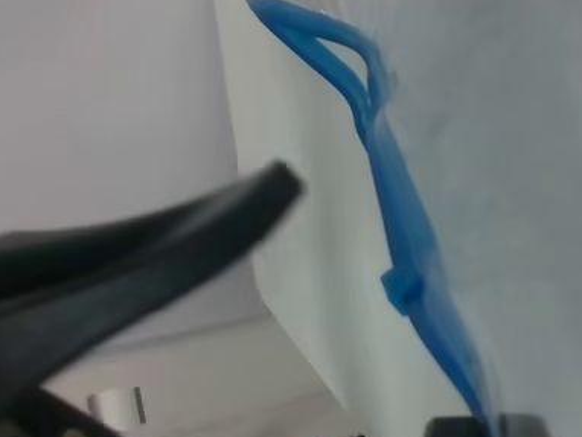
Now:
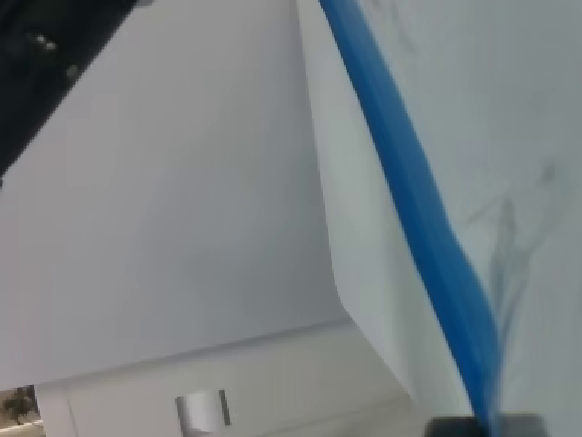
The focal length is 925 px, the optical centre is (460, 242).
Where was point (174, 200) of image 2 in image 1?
[77, 190]
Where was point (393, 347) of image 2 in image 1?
[313, 343]
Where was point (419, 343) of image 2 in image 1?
[340, 338]
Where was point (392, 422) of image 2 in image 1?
[315, 416]
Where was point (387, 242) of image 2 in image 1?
[305, 234]
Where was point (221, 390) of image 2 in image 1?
[135, 387]
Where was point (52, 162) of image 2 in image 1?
out of view
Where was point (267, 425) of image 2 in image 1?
[184, 422]
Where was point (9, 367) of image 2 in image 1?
out of view
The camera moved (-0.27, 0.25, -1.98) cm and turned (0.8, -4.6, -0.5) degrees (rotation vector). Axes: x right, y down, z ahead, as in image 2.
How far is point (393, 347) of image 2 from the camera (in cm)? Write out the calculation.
Match in image 1: (313, 343)
Lens distortion: small
Without the rotation = (313, 343) rotated by (-0.8, 4.6, 0.5) degrees = (387, 354)
Shift in y = 354 - 347 = 7 px, too small to triangulate
Estimated depth ≈ 68.0 cm
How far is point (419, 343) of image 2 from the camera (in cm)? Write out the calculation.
Match in image 1: (340, 338)
Lens distortion: small
Without the rotation = (340, 338) rotated by (-0.8, 4.6, 0.5) degrees = (414, 350)
Shift in y = 350 - 343 = 7 px, too small to triangulate
Estimated depth ≈ 61.7 cm
